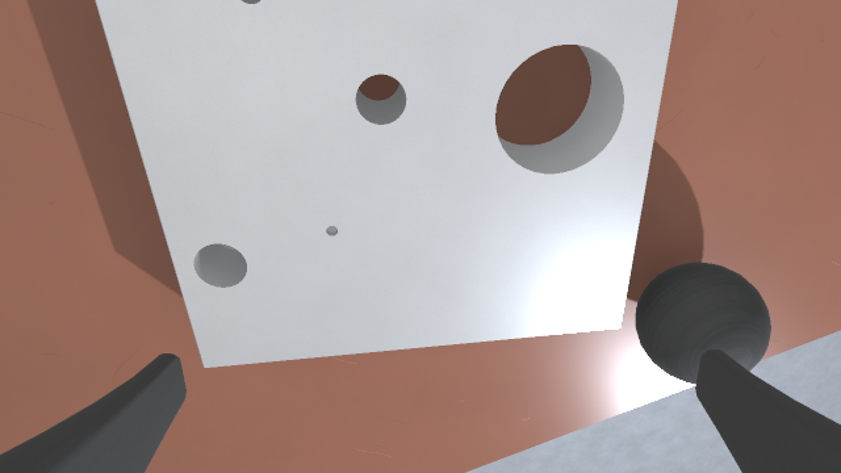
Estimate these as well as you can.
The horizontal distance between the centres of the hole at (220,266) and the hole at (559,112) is 141 mm.
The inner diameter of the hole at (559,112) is 47 mm.
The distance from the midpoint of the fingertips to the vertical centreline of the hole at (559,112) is 61 mm.
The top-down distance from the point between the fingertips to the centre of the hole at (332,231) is 38 mm.
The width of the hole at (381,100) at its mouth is 18 mm.
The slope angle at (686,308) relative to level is 65°.
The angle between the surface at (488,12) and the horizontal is 0°.
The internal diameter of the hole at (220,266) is 20 mm.
